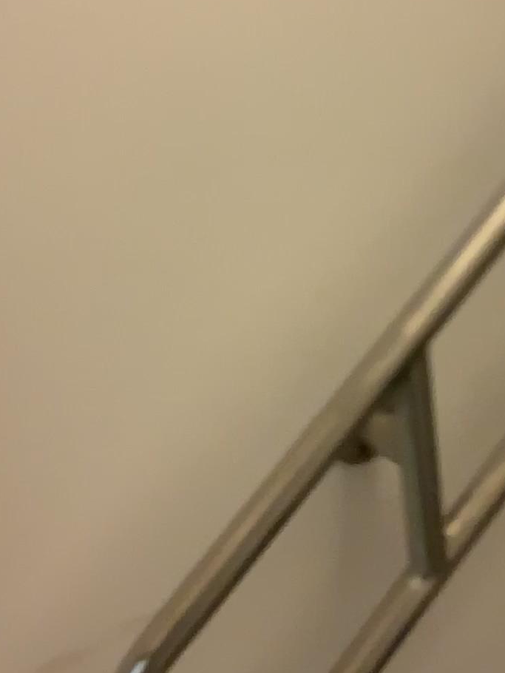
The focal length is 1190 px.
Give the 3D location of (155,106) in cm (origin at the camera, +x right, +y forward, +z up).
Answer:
(-7, 86, 17)

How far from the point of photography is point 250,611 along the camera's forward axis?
41.0 inches

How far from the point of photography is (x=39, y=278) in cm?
86

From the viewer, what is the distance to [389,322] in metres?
0.95

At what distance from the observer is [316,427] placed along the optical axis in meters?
0.92

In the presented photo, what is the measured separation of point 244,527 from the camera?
2.97 ft

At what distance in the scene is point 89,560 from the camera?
946 millimetres

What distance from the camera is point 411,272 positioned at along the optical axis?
3.34ft

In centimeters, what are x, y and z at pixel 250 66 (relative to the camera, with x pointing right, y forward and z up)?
(0, 89, 20)

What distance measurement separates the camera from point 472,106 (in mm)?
1001

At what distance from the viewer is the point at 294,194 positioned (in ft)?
3.09

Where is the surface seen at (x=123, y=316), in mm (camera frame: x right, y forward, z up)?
(-96, 897, 15)
